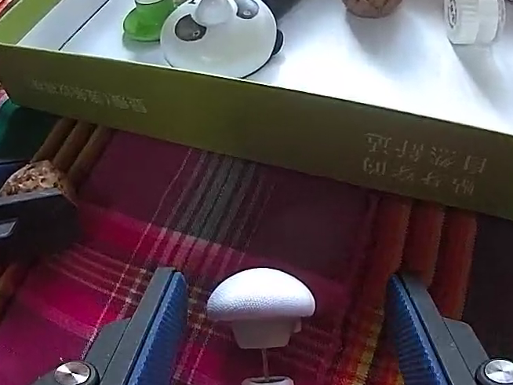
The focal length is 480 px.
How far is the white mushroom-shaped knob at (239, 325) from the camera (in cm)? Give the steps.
True span ≈ 2.0 cm
Edges: (206, 316), (289, 340)
Span in the image = √((289 - 206)² + (340 - 316)²) = 86 px
Distance = focal length · true span / span in the image = 480 · 2.0 / 86 = 11.2 cm
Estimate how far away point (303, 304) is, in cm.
10.7
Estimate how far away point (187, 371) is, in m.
0.117
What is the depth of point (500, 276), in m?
0.125
